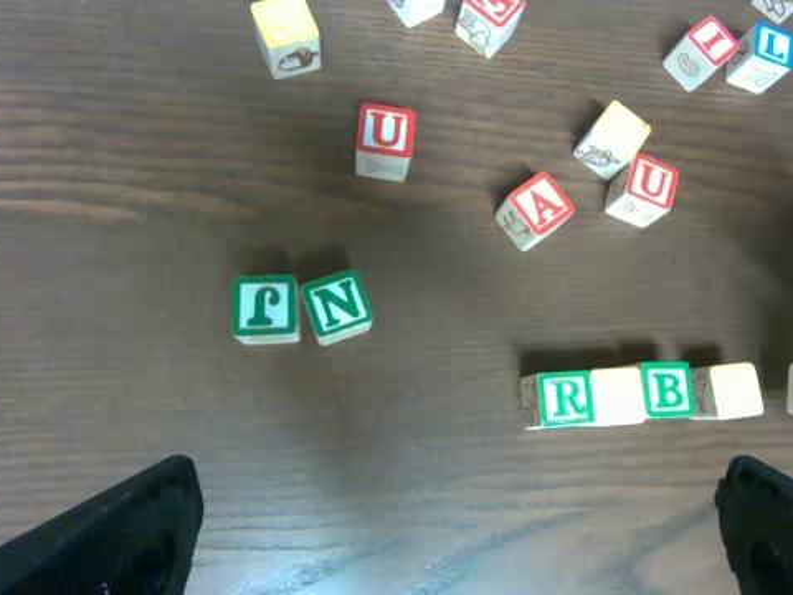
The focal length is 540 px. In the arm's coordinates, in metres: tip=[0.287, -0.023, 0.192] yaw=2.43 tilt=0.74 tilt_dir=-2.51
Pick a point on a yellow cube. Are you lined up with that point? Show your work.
Yellow cube: pixel (288, 30)
Going straight down, the gripper lands at: (374, 456)
Error right in the image ≈ -0.062 m
Error up in the image ≈ 0.227 m
Image right, in the arm's axes = (cos(yaw), sin(yaw)) = (cos(2.43), sin(2.43)) = (-0.757, 0.653)
Image up, in the arm's axes = (-sin(yaw), cos(yaw)) = (-0.653, -0.757)
Move = error right × image right + error up × image up = -0.062 × (-0.757, 0.653) + 0.227 × (-0.653, -0.757) = (-0.101, -0.212) m
New position = tip + move = (0.287, -0.023) + (-0.101, -0.212) = (0.186, -0.235) m
Distance to move = √((-0.101)² + (-0.212)²) = 0.235 m
Lined up (within 0.02 m)? 0.235 ≥ 0.02, so no
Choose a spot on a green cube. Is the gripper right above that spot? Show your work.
Green cube: pixel (336, 296)
Going straight down, the gripper lands at: (374, 456)
Error right in the image ≈ -0.026 m
Error up in the image ≈ 0.077 m
Image right, in the arm's axes = (cos(yaw), sin(yaw)) = (cos(2.43), sin(2.43)) = (-0.757, 0.653)
Image up, in the arm's axes = (-sin(yaw), cos(yaw)) = (-0.653, -0.757)
Move = error right × image right + error up × image up = -0.026 × (-0.757, 0.653) + 0.077 × (-0.653, -0.757) = (-0.031, -0.075) m
New position = tip + move = (0.287, -0.023) + (-0.031, -0.075) = (0.256, -0.098) m
Distance to move = √((-0.031)² + (-0.075)²) = 0.081 m
Lined up (within 0.02 m)? 0.081 ≥ 0.02, so no
